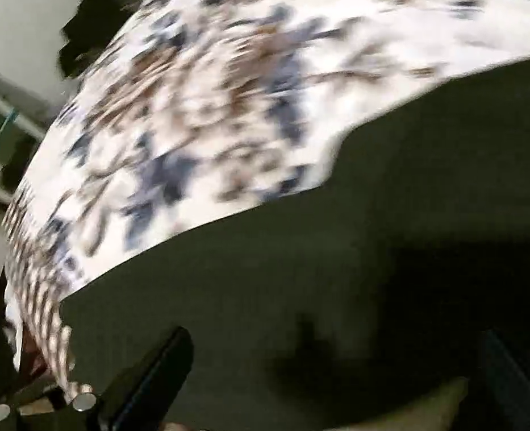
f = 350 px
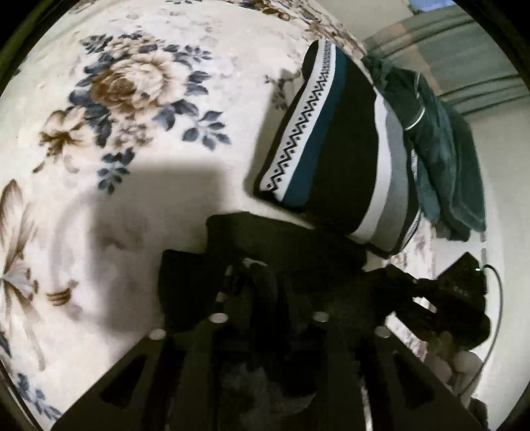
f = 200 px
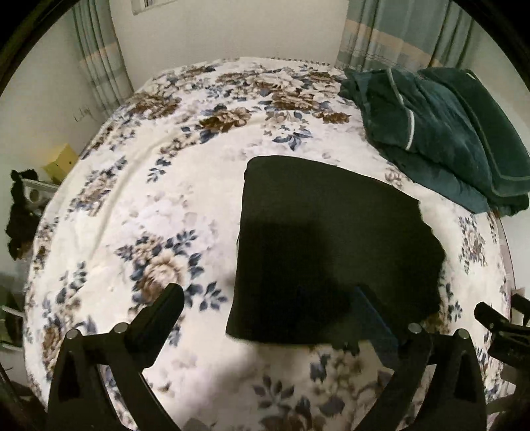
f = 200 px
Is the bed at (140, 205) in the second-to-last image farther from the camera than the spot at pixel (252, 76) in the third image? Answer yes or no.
no
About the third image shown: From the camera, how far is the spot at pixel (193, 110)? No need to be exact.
22 inches
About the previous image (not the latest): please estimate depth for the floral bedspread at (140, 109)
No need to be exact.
5 inches
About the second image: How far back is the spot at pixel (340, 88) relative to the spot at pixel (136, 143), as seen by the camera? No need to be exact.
1 inch
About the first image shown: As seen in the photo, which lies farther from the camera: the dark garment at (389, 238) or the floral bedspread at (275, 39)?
the floral bedspread
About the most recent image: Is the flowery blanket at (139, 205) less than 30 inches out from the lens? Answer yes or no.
yes
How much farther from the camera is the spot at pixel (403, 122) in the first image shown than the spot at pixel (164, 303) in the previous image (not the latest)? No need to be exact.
3 inches
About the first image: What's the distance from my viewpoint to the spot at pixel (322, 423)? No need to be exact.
7 inches
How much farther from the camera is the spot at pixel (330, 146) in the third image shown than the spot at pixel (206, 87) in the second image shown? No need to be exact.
13 inches
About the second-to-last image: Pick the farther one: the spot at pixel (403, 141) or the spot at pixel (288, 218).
the spot at pixel (403, 141)
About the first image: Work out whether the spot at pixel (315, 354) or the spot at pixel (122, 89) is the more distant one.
the spot at pixel (122, 89)
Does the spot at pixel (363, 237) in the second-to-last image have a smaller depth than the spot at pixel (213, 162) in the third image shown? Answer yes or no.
yes
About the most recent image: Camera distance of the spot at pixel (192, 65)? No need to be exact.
31 inches
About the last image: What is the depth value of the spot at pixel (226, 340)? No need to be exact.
11 inches
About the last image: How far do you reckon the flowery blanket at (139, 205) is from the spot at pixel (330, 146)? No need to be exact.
20 inches
